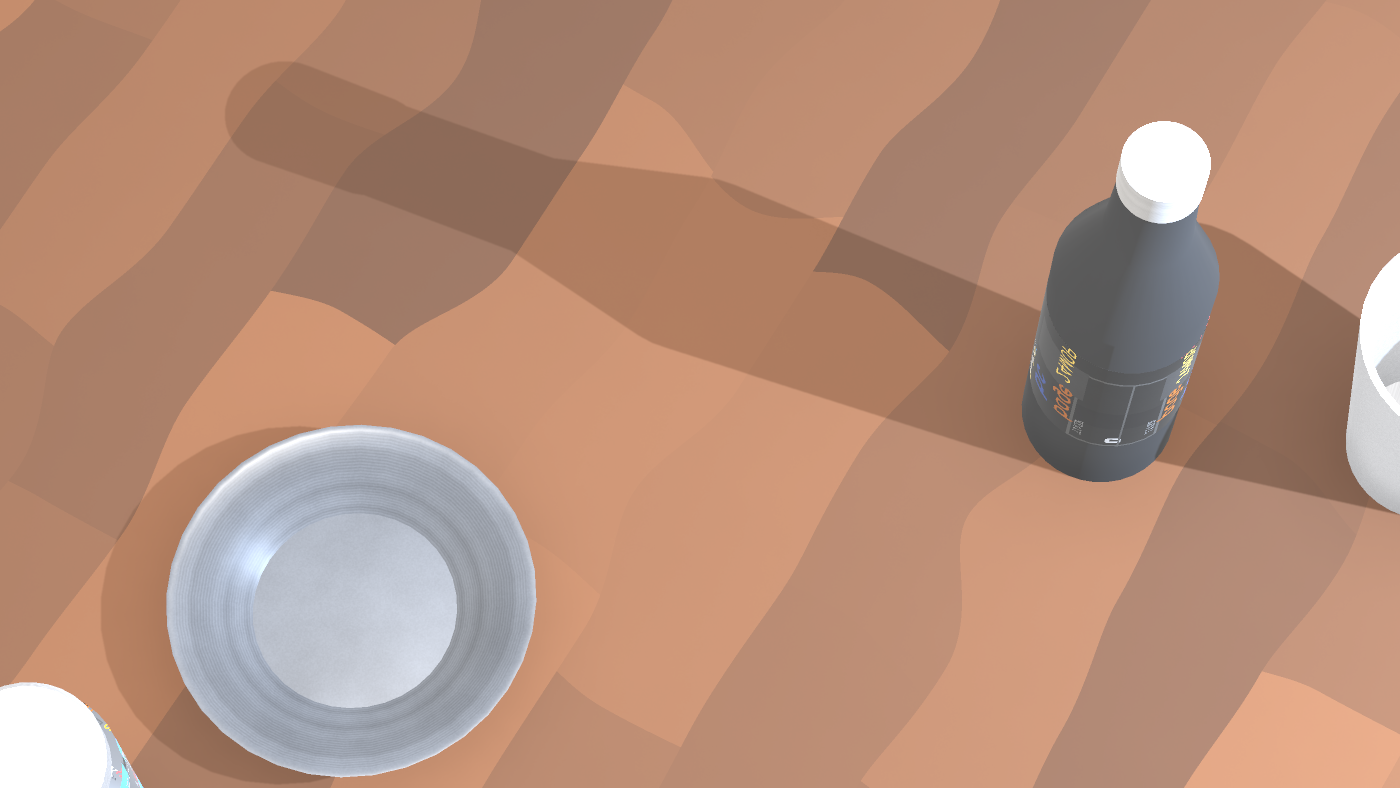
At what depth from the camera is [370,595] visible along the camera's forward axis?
4.554 feet

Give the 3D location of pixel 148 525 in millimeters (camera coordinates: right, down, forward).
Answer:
(-215, 51, 1403)

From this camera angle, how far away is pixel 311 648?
1381 mm

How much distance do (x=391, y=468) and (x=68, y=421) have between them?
132 mm

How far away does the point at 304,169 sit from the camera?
1459mm

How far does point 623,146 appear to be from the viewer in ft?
4.796

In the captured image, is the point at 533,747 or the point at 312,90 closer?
the point at 533,747

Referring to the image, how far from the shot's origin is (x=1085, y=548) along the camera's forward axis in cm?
139.8

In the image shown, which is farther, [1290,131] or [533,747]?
[1290,131]

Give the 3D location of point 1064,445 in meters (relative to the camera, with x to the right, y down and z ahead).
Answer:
(0.140, 0.020, 1.384)

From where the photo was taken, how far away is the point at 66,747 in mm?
1224

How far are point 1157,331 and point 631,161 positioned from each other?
0.275 metres

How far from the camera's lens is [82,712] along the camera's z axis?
4.031 ft

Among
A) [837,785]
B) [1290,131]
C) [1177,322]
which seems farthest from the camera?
[1290,131]

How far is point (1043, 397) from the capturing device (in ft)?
4.481

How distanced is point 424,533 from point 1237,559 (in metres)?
0.315

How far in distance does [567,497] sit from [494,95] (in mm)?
177
